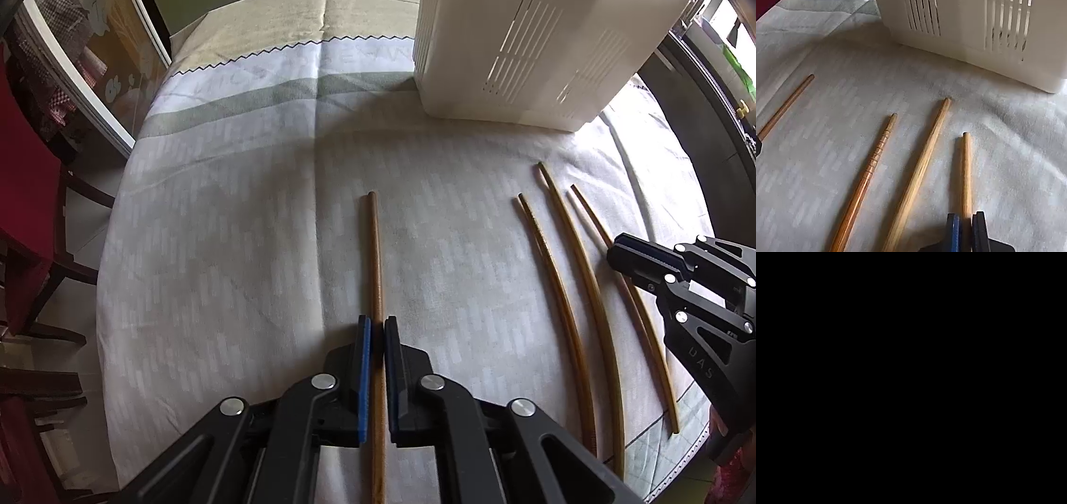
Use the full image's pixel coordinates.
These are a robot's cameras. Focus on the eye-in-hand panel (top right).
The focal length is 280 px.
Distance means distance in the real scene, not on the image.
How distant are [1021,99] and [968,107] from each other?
33mm

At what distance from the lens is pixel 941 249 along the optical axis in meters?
0.089

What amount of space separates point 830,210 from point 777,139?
0.073 meters

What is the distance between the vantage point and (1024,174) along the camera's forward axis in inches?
5.13

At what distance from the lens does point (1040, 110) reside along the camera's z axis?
14.7 cm

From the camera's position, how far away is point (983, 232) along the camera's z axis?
95 mm

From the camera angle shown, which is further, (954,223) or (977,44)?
(977,44)

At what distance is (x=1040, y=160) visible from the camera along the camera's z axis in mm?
132

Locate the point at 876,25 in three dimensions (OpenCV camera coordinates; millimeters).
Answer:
(-32, -86, 225)

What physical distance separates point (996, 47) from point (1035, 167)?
72mm

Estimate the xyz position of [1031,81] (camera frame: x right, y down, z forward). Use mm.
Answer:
(72, -28, 155)

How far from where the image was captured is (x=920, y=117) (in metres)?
0.163

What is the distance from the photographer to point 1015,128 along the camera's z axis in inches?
5.71

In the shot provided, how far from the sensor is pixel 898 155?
152mm

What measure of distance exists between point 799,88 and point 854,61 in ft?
0.157

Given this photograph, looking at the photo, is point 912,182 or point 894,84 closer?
point 912,182

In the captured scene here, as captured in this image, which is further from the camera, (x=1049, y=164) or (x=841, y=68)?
(x=841, y=68)
